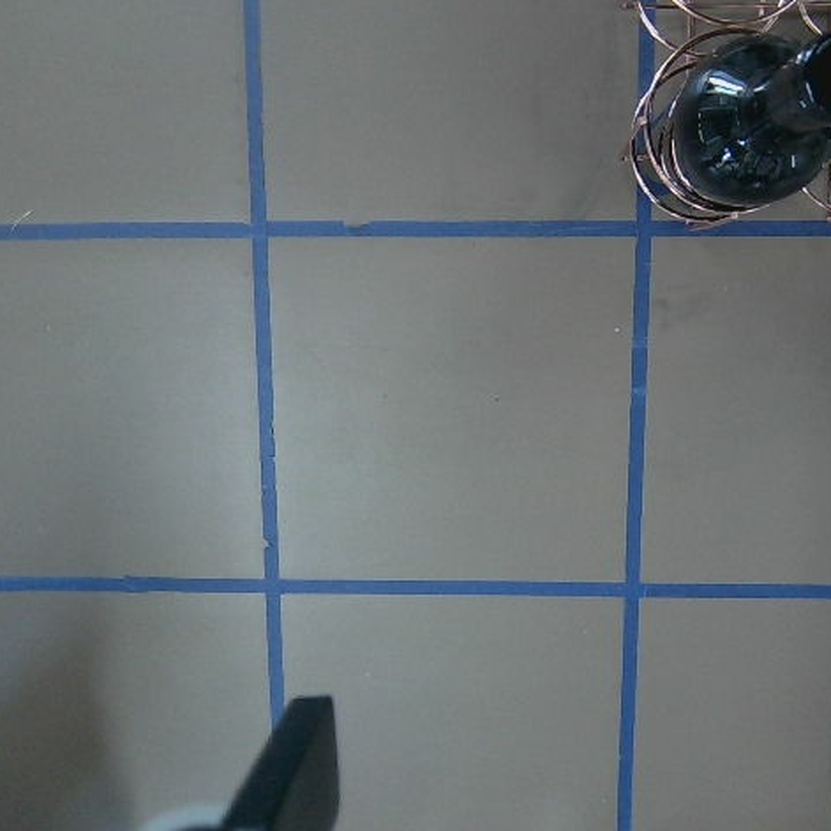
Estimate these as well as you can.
**How far in front of the tool tip does the bottle near <756, 115> sit along the gripper's axis, ignoring sideways offset (inches)? No need to be exact.**
~7 inches

**Report the horizontal and vertical correction that brings the gripper in line with the bottle near <756, 115>. Give it in inches. No need to be exact.**
right: 3 inches, up: 6 inches

